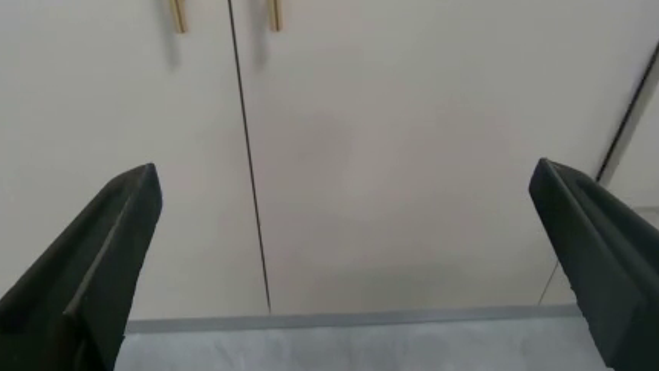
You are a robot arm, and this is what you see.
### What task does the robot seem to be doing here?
It may be approaching the cabinet to open it, but nothing is gripped yet.

### Going by depth from the camera, is point 89,58 the nearer one relative to point 572,133?
Yep

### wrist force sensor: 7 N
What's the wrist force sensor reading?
7 N

### please estimate depth for point 288,235
Give it in mm.
That's 585 millimetres.

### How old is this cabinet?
Can't tell from the photo

### Given the cabinet doors at 438,119 and point 363,245, return the one closer to the camera.
The cabinet doors at 438,119.

### Between point 220,3 and point 442,202, which is nearer the lens?
Point 220,3, I think.

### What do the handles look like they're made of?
Brass or gold-toned metal

